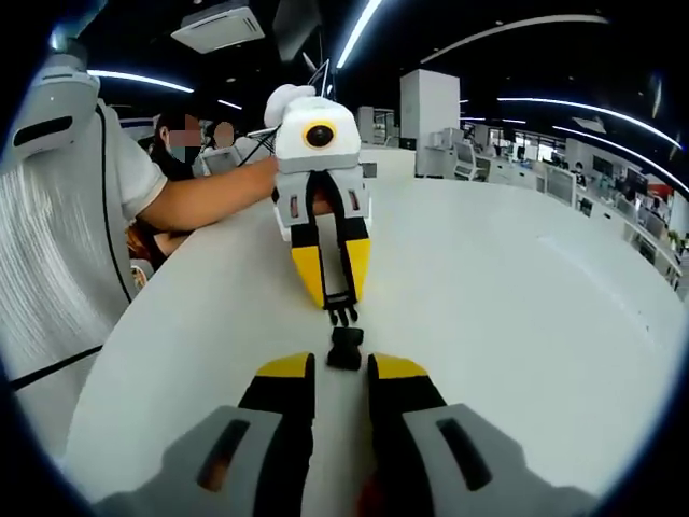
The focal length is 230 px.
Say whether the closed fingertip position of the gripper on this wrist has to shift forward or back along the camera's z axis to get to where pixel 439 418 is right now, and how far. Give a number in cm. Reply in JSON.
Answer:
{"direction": "back", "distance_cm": 7.4}

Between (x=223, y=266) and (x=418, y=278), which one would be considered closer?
(x=418, y=278)

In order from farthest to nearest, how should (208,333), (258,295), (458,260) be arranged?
1. (458,260)
2. (258,295)
3. (208,333)

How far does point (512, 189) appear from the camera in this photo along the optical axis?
2.098 feet

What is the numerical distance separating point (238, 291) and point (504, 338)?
23.5cm

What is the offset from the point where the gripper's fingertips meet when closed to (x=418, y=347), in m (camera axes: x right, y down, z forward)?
(0.039, 0.008, 0.013)

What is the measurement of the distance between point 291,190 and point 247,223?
20.0 centimetres

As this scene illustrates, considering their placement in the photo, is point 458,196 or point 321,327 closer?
point 321,327

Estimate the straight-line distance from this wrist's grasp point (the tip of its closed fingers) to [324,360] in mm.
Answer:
29

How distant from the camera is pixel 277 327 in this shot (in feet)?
0.525

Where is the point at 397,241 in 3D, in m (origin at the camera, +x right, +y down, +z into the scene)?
(0.067, -0.016, 0.278)

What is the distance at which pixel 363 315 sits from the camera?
6.77 inches

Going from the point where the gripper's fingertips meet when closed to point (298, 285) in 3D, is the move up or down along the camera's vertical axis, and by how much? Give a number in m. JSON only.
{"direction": "up", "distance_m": 0.027}

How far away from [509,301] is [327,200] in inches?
8.18

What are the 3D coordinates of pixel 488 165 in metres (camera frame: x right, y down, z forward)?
(1.932, -1.204, 2.434)

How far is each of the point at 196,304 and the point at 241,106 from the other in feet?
19.025

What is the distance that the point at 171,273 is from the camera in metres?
0.226

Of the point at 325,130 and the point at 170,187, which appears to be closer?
the point at 325,130

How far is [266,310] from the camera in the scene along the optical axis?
0.177 m

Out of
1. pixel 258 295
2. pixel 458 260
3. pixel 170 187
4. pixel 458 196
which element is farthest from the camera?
pixel 458 196

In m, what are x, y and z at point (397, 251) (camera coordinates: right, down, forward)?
(0.061, -0.004, 0.257)

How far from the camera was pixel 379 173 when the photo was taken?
1.999m

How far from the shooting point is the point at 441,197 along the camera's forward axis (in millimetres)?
464

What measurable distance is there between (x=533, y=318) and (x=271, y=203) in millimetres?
474

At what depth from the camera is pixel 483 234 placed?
0.971 ft

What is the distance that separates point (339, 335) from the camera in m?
0.148

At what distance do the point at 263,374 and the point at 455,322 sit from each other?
14.1 cm
